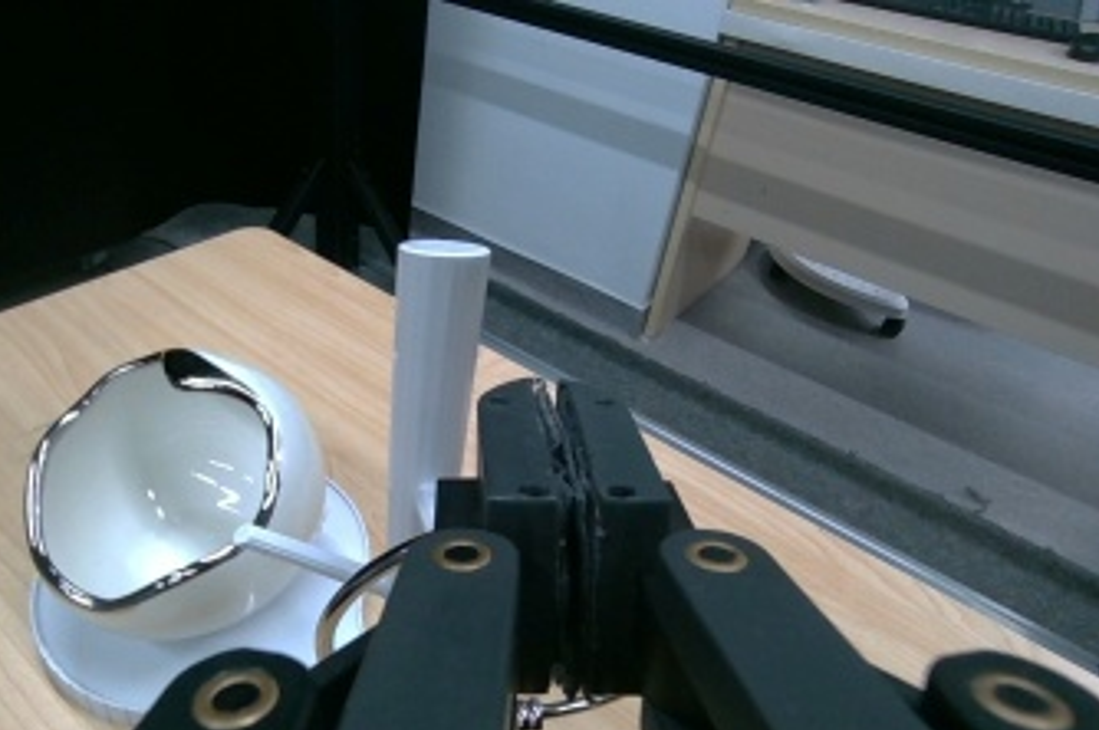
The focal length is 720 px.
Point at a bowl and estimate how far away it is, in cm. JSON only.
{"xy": [176, 465], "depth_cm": 37.8}
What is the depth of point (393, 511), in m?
0.20
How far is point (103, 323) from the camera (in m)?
0.55
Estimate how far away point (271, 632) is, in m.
0.35
